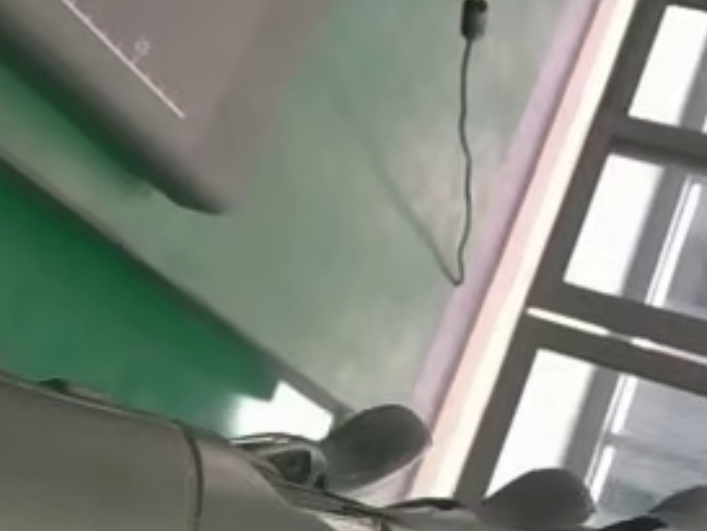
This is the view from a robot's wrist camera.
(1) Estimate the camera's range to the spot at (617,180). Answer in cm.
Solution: 300.7 cm
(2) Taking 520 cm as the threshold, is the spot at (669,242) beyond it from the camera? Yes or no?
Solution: No
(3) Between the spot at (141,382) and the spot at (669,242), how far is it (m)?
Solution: 2.540 m
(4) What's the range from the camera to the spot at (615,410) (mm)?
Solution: 2774 mm
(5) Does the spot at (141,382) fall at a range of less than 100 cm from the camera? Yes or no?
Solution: Yes
